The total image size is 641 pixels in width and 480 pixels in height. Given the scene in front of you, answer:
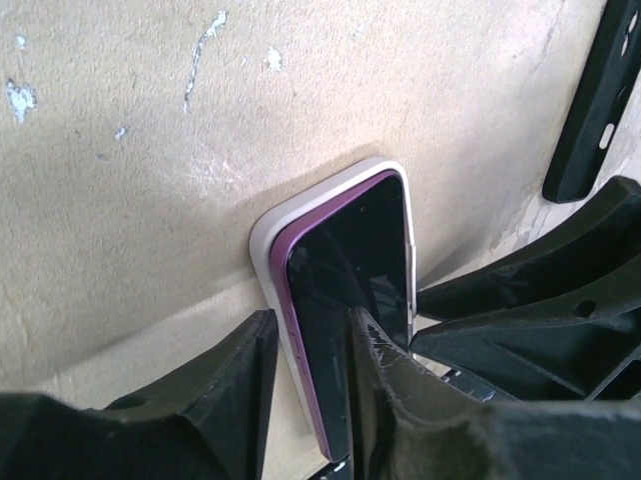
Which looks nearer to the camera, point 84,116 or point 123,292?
point 84,116

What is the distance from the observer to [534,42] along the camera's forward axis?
9.18 inches

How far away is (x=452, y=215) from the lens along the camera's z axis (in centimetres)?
24.5

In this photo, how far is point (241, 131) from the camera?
0.462 ft

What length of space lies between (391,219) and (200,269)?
81 mm

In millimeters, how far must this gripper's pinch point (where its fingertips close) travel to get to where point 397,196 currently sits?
66

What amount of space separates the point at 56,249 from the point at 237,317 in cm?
7.1

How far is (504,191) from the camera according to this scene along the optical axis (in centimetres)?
27.5

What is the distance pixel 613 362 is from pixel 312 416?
0.134 meters

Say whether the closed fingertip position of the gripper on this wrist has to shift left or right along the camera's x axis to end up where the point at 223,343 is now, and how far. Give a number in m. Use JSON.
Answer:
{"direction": "left", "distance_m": 0.021}

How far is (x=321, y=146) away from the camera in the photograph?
6.47 inches

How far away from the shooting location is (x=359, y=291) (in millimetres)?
186

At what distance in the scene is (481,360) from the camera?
8.10 inches

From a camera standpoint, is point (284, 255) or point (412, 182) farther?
point (412, 182)

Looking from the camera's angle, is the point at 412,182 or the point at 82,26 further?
the point at 412,182

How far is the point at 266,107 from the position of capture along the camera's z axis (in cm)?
14.3

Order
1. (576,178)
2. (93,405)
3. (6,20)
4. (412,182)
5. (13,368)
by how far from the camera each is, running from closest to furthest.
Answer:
(6,20) < (13,368) < (93,405) < (412,182) < (576,178)

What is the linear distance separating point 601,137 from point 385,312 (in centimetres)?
26.7

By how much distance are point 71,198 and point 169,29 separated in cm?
5.2

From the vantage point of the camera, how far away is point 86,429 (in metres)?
0.043

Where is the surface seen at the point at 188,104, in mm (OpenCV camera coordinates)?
(-38, -40, 127)

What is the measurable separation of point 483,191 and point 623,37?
167 millimetres

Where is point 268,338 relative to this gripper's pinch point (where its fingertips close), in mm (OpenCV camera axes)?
(-13, 5, -11)

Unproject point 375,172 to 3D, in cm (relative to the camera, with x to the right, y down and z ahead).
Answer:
(2.2, -2.7, 17.3)

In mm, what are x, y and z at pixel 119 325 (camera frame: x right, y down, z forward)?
(-64, 27, 139)

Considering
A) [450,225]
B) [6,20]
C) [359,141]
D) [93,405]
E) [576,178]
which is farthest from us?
[576,178]

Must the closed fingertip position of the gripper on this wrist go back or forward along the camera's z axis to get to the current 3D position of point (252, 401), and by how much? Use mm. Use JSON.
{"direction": "back", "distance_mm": 36}
